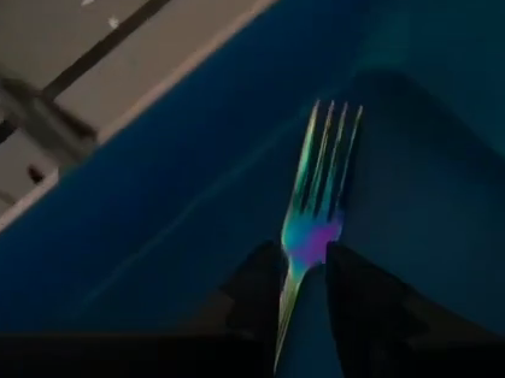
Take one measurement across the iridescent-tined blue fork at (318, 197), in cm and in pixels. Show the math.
Real span ≈ 12.4 cm
Endpoints: (275, 372), (343, 101)
Span in pixels = √((343 − 275)² + (372 − 101)²) = 279 px
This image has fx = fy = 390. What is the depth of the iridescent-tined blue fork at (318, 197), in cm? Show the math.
Distance = focal length × real span ÷ span in pixels = 390 × 12.4 ÷ 279 = 17.3 cm
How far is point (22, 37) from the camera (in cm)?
141.9
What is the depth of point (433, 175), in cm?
17.0
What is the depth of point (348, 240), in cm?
16.9
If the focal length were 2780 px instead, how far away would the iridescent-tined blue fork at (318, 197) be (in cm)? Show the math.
Distance = focal length × real span ÷ span in pixels = 2780 × 12.4 ÷ 279 = 123.6 cm
